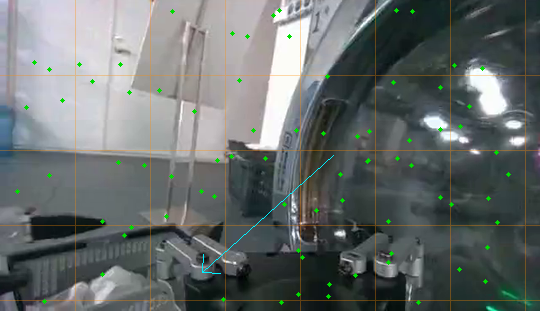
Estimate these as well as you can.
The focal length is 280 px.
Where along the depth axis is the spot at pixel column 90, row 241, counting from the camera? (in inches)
Its depth is about 26.3 inches.
